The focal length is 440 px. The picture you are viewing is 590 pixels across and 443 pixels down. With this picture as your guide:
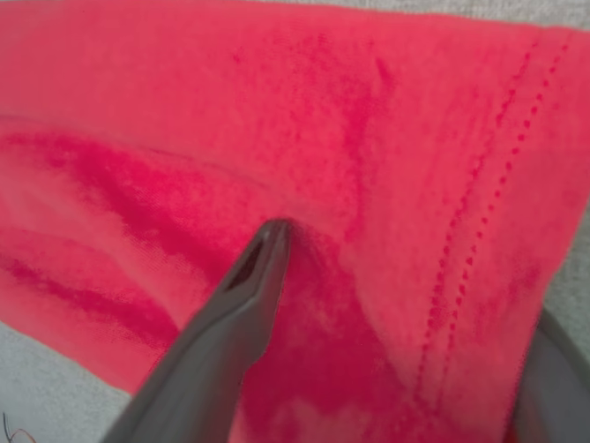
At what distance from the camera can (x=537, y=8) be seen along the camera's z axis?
75 millimetres

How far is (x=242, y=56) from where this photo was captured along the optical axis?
0.370 feet

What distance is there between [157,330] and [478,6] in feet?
0.430

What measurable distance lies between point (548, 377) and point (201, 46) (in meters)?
0.113

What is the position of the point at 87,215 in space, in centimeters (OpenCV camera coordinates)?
(-6.9, -0.2, 15.5)

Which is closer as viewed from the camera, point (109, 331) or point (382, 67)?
point (382, 67)

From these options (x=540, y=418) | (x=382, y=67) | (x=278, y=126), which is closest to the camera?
(x=540, y=418)

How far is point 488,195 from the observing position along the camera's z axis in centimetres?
7.4

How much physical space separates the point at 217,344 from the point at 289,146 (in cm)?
5.1

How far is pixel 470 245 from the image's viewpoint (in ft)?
0.252

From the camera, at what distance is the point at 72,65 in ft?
0.503

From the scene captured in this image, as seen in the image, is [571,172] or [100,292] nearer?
[571,172]

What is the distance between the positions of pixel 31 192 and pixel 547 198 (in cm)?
17.8

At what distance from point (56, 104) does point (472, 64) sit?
14.3cm

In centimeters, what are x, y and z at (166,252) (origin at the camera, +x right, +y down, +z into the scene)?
(-3.7, 0.9, 13.5)

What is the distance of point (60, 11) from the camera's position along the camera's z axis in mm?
157

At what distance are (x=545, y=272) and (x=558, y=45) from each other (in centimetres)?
4.1

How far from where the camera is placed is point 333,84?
99 millimetres

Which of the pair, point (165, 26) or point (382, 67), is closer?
point (382, 67)

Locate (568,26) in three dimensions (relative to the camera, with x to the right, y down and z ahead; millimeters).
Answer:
(51, -36, 72)

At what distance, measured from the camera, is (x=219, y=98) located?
11.9 centimetres

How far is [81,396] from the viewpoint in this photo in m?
0.207

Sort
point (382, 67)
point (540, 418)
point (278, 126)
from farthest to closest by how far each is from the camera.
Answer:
1. point (278, 126)
2. point (382, 67)
3. point (540, 418)
